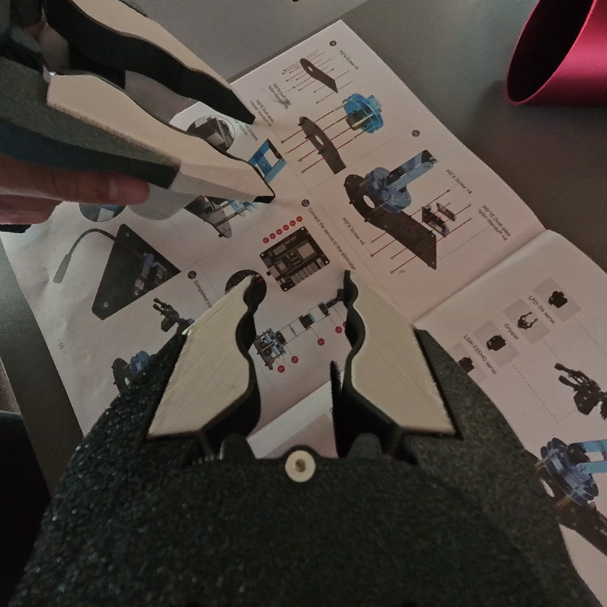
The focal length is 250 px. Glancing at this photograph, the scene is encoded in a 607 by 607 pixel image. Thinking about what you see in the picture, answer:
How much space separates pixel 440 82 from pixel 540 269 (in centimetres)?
14.3

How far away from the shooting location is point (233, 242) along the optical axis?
0.518 ft

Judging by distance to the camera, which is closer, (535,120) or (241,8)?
(535,120)

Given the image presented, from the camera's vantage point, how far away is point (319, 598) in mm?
37

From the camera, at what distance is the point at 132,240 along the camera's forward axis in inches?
6.35

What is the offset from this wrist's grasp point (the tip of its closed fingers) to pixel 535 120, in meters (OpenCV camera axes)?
(0.153, -0.105, 0.015)

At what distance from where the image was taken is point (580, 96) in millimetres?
147

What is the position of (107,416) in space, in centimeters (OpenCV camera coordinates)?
(-5.0, 2.9, 6.5)

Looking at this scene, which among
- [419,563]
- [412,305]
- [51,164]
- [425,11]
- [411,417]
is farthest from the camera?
[425,11]

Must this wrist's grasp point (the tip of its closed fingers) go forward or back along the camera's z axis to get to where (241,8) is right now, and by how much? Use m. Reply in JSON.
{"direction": "forward", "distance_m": 0.050}

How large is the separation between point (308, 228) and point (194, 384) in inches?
4.58

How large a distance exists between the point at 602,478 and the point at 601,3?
0.224m

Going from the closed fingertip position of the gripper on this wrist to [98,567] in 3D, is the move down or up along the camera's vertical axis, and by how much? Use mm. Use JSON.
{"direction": "down", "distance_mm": 56}

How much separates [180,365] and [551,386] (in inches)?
7.03

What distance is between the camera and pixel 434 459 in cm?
5.6

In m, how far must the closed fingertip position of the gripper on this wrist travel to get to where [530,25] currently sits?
0.213

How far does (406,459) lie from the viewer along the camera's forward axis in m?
0.060

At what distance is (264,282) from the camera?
0.152 meters

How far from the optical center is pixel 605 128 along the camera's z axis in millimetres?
164

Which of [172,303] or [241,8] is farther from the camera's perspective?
[241,8]

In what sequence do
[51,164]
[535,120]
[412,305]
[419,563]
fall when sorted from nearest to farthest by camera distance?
1. [419,563]
2. [51,164]
3. [412,305]
4. [535,120]

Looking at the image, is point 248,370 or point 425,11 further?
point 425,11

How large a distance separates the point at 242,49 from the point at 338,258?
182mm

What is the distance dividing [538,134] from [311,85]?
155mm

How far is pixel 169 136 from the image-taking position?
108mm

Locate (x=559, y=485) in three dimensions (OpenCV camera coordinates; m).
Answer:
(0.126, 0.090, 0.125)

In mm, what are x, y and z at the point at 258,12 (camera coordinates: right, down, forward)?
(-36, -229, 200)
